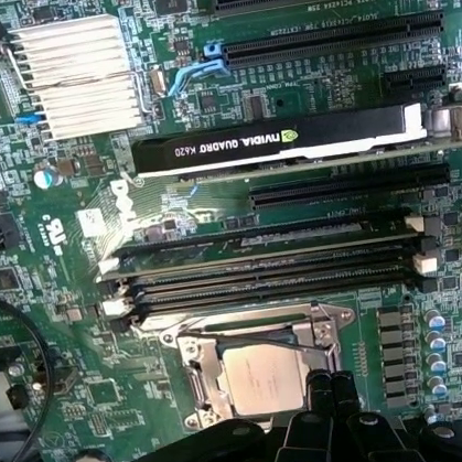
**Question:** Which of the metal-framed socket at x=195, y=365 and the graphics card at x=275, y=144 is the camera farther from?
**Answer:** The metal-framed socket, by depth.

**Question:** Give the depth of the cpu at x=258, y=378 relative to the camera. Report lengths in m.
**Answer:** It's roughly 0.231 m from the lens.

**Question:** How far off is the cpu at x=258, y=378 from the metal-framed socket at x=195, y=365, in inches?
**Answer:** It's about 1.4 in.

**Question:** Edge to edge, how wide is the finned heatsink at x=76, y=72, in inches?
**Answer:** I'd estimate 1.8 in.

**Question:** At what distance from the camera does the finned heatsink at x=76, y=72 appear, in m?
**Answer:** It's 0.178 m away.

